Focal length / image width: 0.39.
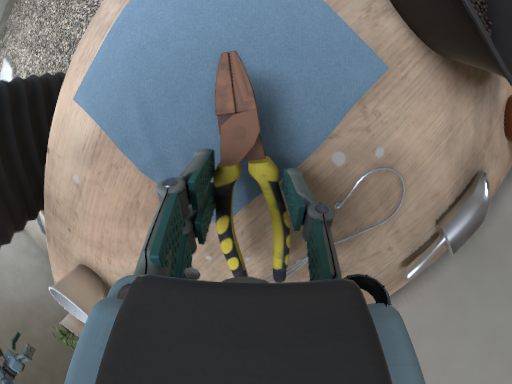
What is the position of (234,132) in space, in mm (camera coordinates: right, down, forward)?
(-13, -37, 121)

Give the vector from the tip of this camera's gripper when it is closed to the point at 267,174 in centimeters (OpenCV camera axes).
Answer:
(1.2, -1.0, -0.1)

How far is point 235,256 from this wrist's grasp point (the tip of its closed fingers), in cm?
6.9

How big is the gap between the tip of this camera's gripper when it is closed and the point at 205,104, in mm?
88

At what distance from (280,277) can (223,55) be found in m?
0.19

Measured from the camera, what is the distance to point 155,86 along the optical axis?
0.493 feet

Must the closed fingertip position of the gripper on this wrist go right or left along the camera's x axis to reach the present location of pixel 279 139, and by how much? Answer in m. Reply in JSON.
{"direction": "right", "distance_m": 0.025}

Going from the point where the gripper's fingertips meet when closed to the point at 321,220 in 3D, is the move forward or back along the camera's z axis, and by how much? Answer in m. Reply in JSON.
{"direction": "back", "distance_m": 0.039}

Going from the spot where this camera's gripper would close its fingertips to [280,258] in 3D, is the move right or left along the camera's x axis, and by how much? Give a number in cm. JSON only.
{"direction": "right", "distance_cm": 2.6}

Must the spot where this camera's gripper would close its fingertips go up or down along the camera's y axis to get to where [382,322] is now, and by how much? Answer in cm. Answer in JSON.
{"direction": "down", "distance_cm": 3.1}

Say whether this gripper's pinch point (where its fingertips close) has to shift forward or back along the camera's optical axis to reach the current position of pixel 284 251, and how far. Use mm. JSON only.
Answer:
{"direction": "forward", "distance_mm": 32}

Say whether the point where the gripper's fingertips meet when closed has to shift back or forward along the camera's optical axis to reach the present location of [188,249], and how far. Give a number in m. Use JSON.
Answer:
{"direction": "back", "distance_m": 0.037}

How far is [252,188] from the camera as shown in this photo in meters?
0.20

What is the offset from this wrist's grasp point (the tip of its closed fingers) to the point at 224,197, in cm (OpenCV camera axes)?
(-1.7, 0.5, 0.8)

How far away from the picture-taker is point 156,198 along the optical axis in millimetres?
206

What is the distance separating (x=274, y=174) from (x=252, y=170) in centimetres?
1.5

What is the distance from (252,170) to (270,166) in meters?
0.01

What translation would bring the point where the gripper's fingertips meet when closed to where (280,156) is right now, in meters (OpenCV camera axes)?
(0.027, -0.031, 0.047)

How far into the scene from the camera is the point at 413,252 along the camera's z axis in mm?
239

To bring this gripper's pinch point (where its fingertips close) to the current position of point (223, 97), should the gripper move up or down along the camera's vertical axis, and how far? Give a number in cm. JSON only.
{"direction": "up", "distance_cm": 5.6}
